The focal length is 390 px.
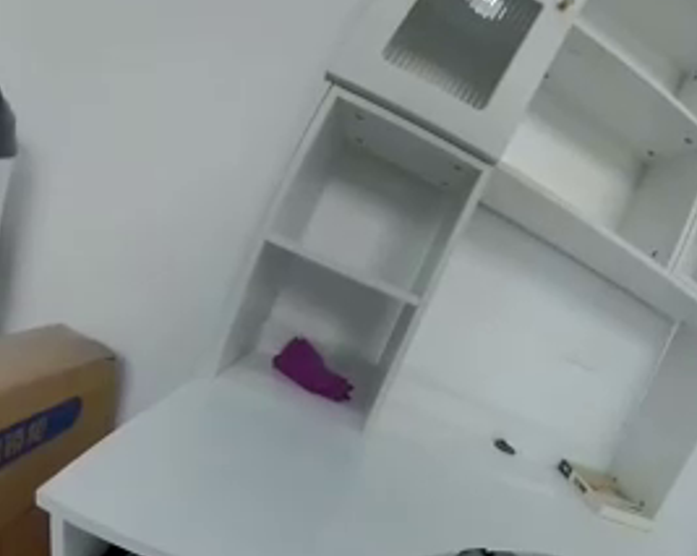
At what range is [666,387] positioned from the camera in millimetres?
745

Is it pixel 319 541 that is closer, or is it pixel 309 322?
pixel 319 541

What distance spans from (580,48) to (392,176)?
0.454 metres

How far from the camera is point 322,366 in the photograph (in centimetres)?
78.0

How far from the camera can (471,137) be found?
0.589 meters

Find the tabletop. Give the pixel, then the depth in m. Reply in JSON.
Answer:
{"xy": [217, 497], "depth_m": 0.369}

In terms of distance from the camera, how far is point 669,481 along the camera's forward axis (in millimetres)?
602

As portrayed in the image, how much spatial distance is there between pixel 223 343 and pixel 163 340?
322 millimetres

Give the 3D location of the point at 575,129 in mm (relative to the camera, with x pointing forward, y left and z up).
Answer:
(821, -503, 378)

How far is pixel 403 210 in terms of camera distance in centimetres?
86.2

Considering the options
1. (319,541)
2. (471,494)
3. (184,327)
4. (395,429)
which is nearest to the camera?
(319,541)

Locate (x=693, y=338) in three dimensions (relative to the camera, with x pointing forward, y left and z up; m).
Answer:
(0.730, -0.851, -0.117)

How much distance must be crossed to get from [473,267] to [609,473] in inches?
26.93

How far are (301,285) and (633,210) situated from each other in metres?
0.789

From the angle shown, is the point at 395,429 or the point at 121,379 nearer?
the point at 395,429

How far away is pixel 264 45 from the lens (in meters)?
0.855

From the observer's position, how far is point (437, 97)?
59.2 centimetres

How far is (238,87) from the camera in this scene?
0.860 meters
